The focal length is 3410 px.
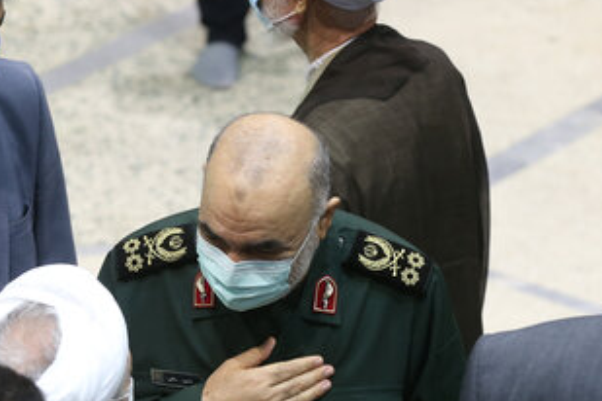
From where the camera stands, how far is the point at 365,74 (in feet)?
23.6

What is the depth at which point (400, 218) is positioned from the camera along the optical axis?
23.5ft

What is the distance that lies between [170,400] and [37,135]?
111 centimetres

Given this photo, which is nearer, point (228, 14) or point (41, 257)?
point (41, 257)

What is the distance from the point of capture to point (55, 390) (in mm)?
5246

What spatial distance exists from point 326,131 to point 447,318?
0.72m

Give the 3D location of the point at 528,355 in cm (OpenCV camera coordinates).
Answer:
(36, 25, 544)

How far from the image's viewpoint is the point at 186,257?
6309 mm

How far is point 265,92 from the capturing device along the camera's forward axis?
44.2 feet

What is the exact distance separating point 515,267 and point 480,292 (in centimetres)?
385

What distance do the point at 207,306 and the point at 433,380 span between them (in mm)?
447

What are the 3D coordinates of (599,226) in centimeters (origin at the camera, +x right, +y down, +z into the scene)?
(104, 9, 1196)

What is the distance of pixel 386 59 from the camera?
728cm

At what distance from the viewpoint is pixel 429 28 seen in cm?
1424

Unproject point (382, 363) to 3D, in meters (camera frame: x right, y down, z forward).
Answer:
(0.15, 0.30, 6.23)

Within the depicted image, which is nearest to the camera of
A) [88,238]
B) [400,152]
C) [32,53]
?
[400,152]

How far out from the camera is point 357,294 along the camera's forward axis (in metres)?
6.24

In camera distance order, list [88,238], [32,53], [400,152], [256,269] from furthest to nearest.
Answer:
[32,53] > [88,238] > [400,152] > [256,269]

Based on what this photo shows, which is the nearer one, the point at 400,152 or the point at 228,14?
the point at 400,152

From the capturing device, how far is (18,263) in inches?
279

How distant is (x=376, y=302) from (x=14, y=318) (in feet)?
3.14

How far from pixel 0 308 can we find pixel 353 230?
99 cm

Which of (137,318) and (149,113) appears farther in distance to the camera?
(149,113)
